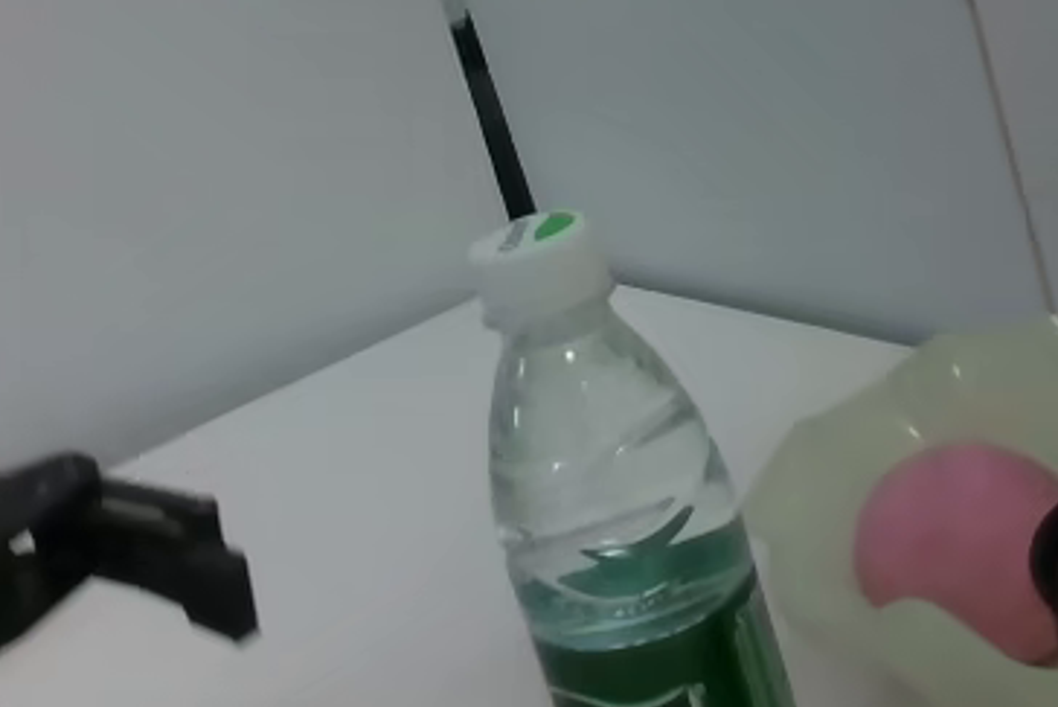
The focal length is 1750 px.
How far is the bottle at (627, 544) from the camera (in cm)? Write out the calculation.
Actual span ≈ 5.8 cm
Opposite edges: (509, 578), (741, 512)
Apparent span = √((741 - 509)² + (578 - 512)²) = 241 px
Distance from the camera = focal length × actual span / apparent span = 1750 × 5.8 / 241 = 42.1 cm
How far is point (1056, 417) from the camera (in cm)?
57.5
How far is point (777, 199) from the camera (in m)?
0.809
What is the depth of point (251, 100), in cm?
95.7
